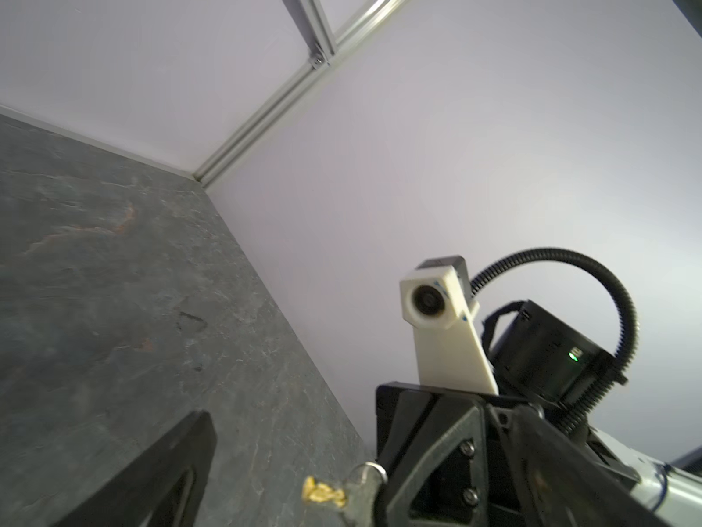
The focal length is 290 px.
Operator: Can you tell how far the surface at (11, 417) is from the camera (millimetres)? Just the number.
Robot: 210
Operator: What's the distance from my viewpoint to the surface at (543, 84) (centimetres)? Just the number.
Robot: 57.5
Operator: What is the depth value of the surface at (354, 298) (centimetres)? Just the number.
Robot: 65.5
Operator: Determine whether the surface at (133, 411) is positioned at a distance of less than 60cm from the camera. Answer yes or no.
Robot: yes
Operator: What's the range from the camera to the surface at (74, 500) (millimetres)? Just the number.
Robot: 212
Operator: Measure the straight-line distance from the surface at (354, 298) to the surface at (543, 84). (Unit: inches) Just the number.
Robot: 21.9
